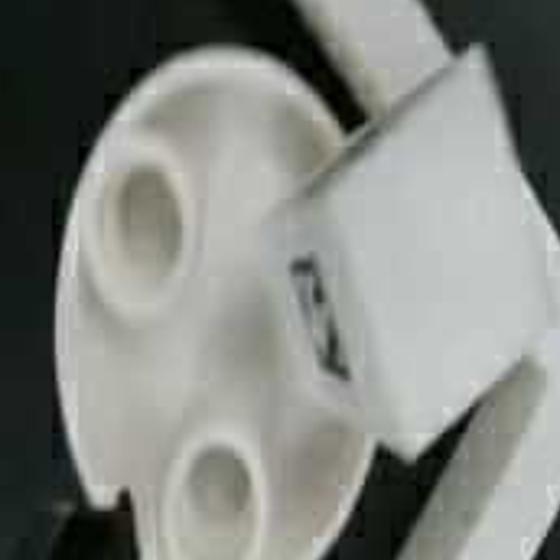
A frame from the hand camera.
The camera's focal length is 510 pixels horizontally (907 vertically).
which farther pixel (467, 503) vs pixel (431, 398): pixel (467, 503)
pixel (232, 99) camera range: 0.170 meters
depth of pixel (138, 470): 0.174 meters
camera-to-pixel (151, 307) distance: 0.159 meters
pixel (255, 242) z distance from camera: 0.178 meters
